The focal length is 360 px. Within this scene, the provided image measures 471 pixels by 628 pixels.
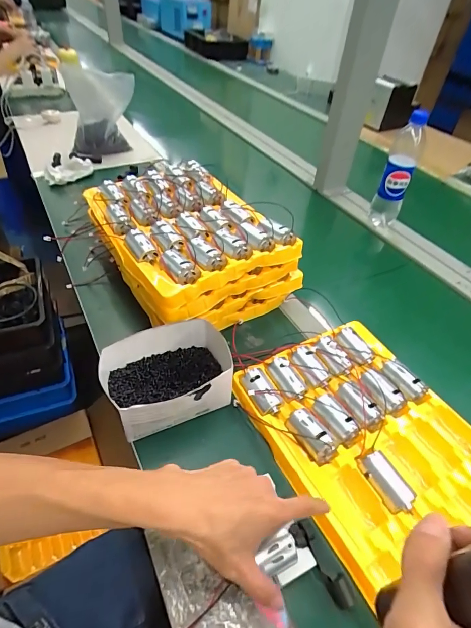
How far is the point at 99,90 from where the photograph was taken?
39.54 inches

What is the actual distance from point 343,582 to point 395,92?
1.41m

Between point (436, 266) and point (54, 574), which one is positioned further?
point (436, 266)

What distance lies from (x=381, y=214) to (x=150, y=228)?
56.6 cm

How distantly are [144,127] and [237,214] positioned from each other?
1.01 m

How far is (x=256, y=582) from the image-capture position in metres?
0.29

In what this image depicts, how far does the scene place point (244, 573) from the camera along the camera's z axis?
0.29 meters

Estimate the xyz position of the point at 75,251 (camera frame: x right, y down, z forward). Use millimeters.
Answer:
(-311, -121, 703)

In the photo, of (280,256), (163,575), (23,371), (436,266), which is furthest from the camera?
(23,371)

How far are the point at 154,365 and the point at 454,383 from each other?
612 millimetres

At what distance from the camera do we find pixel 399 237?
0.82 m

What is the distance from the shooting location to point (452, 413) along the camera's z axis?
18.87 inches

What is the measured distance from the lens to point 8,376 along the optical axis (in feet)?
2.88

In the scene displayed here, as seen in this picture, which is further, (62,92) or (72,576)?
(62,92)

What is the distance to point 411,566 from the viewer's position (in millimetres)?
179

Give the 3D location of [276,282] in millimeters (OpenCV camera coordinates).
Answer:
(64, -50, 573)

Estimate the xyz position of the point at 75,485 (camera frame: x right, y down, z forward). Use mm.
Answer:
(-127, 137, 288)

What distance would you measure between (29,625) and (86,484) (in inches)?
10.64

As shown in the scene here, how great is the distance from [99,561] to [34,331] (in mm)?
508

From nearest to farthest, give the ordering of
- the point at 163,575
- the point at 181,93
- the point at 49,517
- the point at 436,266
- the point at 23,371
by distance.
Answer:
the point at 49,517 < the point at 163,575 < the point at 436,266 < the point at 23,371 < the point at 181,93

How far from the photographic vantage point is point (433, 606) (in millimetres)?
169

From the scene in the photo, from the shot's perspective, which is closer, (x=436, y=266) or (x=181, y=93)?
(x=436, y=266)

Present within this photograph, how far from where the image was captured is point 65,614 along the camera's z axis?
1.412 ft
